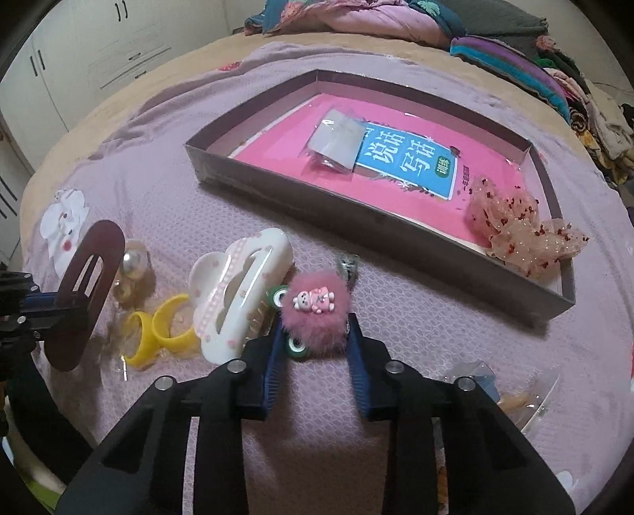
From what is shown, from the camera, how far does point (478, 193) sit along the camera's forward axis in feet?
0.46

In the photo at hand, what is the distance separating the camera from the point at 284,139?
0.706 ft

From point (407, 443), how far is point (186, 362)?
0.12 meters

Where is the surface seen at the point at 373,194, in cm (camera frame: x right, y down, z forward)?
(4.3, -4.9, 17.2)

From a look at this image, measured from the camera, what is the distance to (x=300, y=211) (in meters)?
0.15

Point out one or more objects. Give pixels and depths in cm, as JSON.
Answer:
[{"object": "shallow brown cardboard tray", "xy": [253, 185], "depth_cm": 15.4}, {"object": "mauve waffle-knit blanket", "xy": [436, 317], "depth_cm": 12.4}, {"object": "fluffy pink pom-pom clip", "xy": [314, 317], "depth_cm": 10.7}]

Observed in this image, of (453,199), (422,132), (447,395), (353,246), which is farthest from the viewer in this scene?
(422,132)

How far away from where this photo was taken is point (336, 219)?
140mm

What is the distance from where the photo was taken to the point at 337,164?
17.9cm

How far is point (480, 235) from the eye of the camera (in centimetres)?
14.8

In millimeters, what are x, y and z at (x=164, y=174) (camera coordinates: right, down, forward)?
(-152, -87, 201)

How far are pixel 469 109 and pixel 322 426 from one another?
0.34 m

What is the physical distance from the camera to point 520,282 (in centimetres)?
9.6

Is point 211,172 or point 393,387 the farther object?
point 211,172

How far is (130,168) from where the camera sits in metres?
0.22

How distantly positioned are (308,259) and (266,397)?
90mm

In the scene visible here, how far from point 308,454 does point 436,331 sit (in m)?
0.10

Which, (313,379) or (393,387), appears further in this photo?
(313,379)
